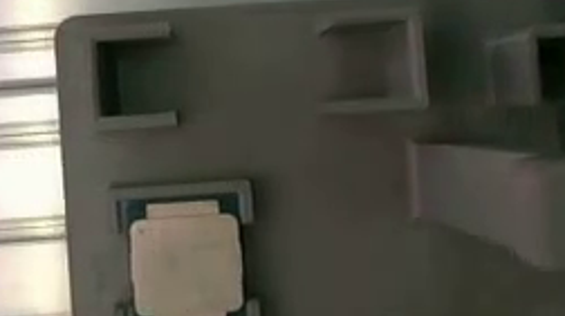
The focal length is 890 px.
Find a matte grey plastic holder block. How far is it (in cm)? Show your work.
Location: (561, 211)
Edge pixels: (521, 259), (527, 154)
Span in pixels = sqrt((527 - 521)^2 + (259 - 154)^2) = 105 px
Physical span: about 2.8 cm
Distance from the camera = focal length * physical span / span in pixels = 890 * 2.8 / 105 = 23.7 cm
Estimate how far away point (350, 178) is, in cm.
36.4
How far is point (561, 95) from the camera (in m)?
0.354
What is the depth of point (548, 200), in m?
0.227
